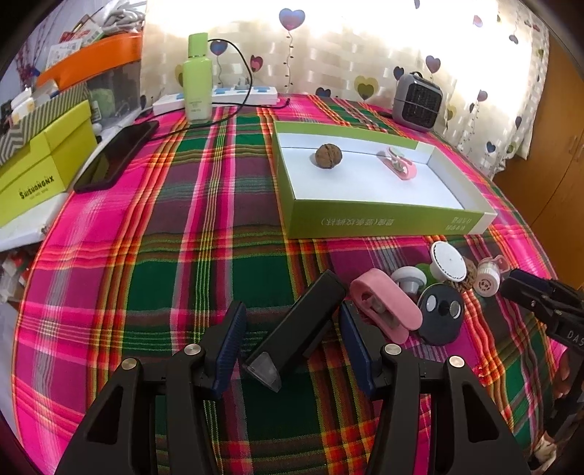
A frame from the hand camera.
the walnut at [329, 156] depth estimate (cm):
21.4
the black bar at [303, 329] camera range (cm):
9.9
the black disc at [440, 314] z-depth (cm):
11.7
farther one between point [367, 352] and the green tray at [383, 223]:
green tray at [383, 223]
